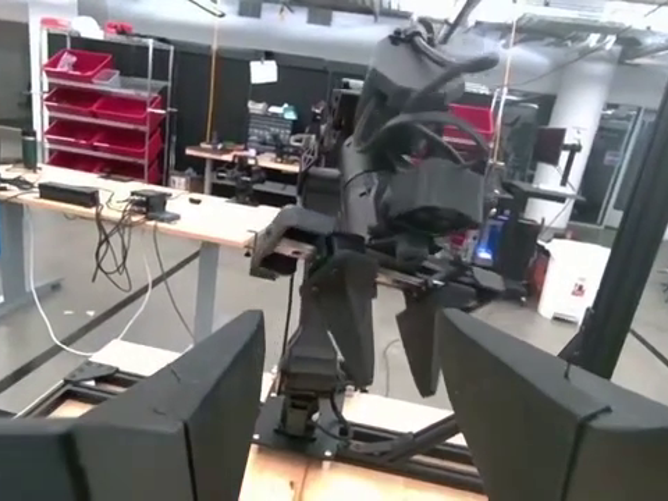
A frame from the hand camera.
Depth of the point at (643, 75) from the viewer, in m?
4.552 metres
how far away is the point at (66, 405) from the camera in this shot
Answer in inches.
26.1 inches
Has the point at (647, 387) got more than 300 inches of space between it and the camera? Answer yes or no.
No
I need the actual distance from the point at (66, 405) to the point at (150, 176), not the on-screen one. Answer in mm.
4308 millimetres
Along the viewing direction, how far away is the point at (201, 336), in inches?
93.5 inches
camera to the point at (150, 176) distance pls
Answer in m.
4.578 metres
